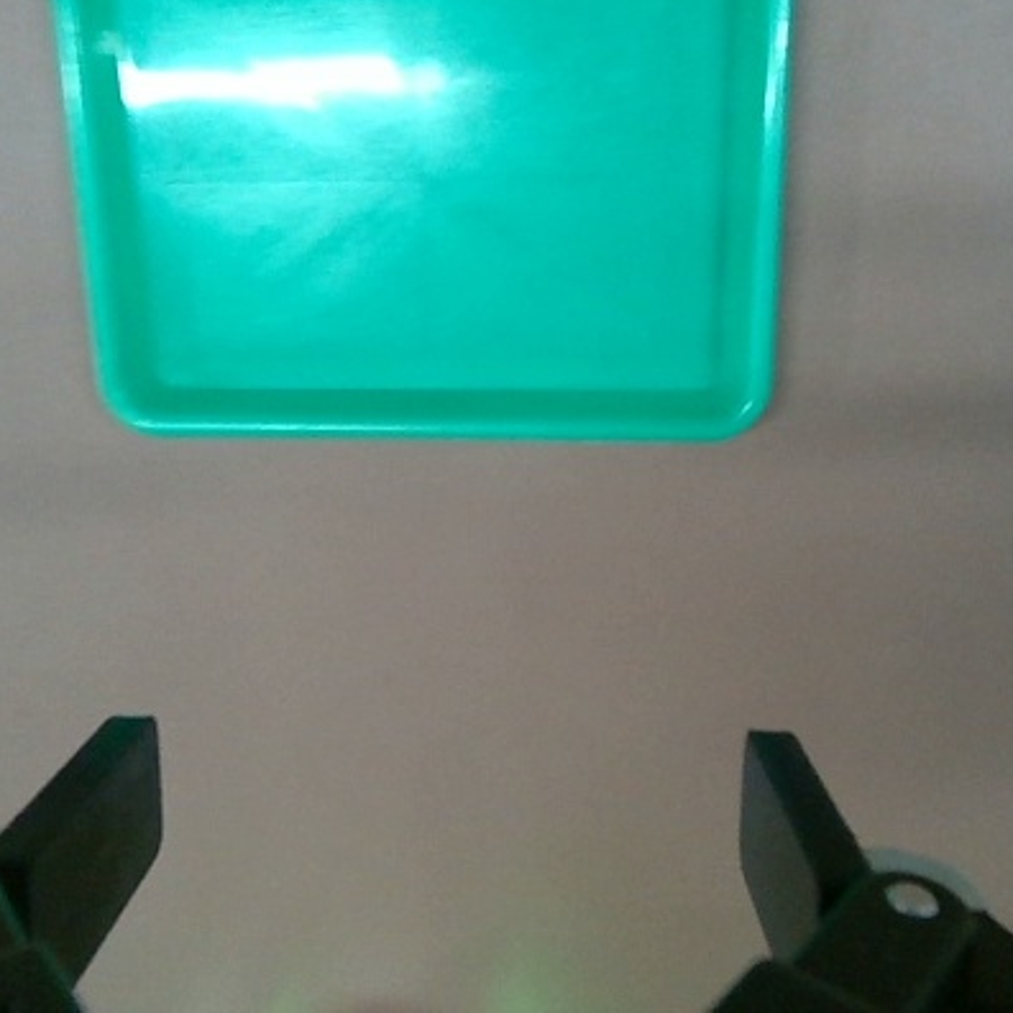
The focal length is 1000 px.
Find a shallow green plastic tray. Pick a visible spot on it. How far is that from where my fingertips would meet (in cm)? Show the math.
Where the fingertips would meet: pixel (452, 784), depth ≈ 16.4 cm
Shallow green plastic tray: pixel (431, 154), depth ≈ 48.6 cm
Forward = object depth − fingertip depth = 48.6 − 16.4 = 32.2 cm
Right of the fingertips ≈ -3.1 cm
Down from the fingertips ≈ -18.7 cm
Straight-line distance = √(forward² + right² + down²) = √(32.2² + (-3.1)² + (-18.7)²) = 37.4 cm
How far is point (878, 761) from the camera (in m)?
0.56
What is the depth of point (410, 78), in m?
0.48
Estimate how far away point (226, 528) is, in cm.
54.6
